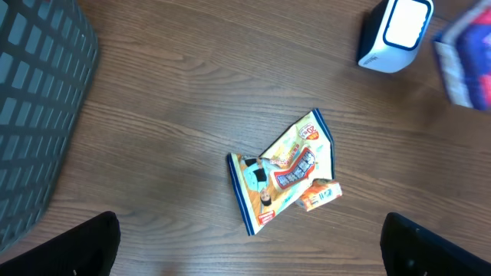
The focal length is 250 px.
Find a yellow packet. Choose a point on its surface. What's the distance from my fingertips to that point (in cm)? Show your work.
Where the fingertips would meet: at (244, 226), depth ≈ 9.5 cm
Yellow packet: at (273, 176), depth ≈ 42.0 cm
Ahead = object depth - fingertip depth = 42.0 - 9.5 = 32.5 cm
Right of the fingertips ≈ 4.6 cm
Down from the fingertips ≈ 3.0 cm
Straight-line distance = √(ahead² + right² + down²) = √(32.5² + 4.6² + 3.0²) = 33.0 cm
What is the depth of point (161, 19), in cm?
44.3
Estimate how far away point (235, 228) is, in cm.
45.2
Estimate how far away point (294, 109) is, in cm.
47.9
